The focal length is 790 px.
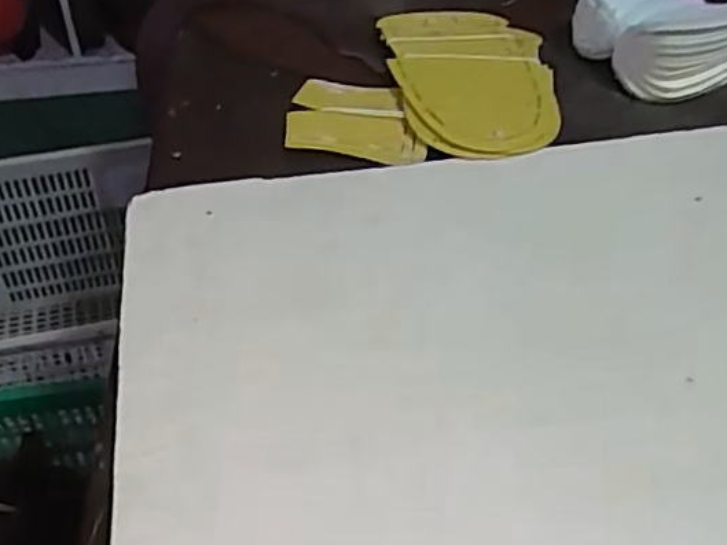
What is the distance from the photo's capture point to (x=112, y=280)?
1494 millimetres

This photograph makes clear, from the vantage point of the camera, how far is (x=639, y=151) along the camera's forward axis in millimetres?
465

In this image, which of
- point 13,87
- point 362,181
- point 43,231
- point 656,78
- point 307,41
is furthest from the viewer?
point 13,87

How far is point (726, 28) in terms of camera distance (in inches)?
20.25

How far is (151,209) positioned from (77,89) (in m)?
1.761

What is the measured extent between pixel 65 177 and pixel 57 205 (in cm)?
6.3

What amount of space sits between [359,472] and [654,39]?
13.68 inches

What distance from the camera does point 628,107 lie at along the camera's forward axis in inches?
20.23

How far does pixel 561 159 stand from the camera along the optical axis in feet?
1.497

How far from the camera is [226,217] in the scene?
41.0 cm

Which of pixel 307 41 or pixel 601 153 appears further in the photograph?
pixel 307 41

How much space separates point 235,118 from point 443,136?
18.4 centimetres

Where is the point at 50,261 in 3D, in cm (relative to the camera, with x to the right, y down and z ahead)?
(-56.8, -2.0, 140.8)

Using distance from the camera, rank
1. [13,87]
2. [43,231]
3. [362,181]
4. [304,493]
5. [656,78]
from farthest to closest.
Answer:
[13,87] > [43,231] > [656,78] > [362,181] > [304,493]

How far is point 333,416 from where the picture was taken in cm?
31.5

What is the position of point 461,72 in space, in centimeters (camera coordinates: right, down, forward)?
(6.3, -13.0, 51.8)

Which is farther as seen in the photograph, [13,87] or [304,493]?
[13,87]

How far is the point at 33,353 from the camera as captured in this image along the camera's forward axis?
98.6cm

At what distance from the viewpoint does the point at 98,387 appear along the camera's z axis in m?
0.919

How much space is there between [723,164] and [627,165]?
0.055 metres

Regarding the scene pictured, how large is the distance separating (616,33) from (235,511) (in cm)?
41.3

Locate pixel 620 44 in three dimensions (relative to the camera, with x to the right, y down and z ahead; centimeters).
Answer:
(16.8, -14.9, 52.8)

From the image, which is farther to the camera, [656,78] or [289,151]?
[656,78]
